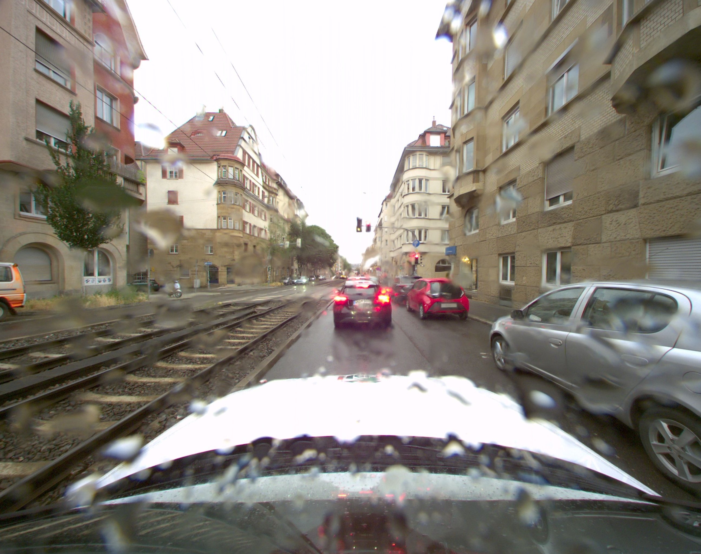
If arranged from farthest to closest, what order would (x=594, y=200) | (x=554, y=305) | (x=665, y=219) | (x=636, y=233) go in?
1. (x=594, y=200)
2. (x=636, y=233)
3. (x=665, y=219)
4. (x=554, y=305)

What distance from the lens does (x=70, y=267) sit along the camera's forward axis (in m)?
14.9

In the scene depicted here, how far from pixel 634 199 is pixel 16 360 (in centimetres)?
1388

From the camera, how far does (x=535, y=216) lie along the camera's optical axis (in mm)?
9946

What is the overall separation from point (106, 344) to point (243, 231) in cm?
3423

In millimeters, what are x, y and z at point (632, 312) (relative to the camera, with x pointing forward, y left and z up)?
(2342, -2472, -322)

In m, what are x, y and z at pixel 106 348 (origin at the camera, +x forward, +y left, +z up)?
(5.56, 5.28, -1.53)

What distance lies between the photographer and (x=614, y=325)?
8.62 feet

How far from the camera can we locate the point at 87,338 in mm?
6647

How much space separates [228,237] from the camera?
34.1 metres

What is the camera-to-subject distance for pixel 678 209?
5.54m

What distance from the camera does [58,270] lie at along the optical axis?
1450 centimetres

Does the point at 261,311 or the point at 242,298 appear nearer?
the point at 261,311

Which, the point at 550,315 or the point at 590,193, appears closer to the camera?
the point at 550,315

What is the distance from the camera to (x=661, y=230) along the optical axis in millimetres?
5840

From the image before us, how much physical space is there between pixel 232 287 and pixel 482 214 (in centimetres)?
3134

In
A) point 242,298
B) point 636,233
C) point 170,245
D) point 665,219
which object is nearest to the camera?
point 665,219

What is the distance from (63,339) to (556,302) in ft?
32.0

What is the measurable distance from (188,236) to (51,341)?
3301cm

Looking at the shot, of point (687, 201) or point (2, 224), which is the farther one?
point (2, 224)

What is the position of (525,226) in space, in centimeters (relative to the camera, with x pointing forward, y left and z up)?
(1051, -682, 193)

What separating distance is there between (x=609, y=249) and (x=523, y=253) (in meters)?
3.67

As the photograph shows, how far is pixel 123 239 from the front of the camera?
59.8 ft
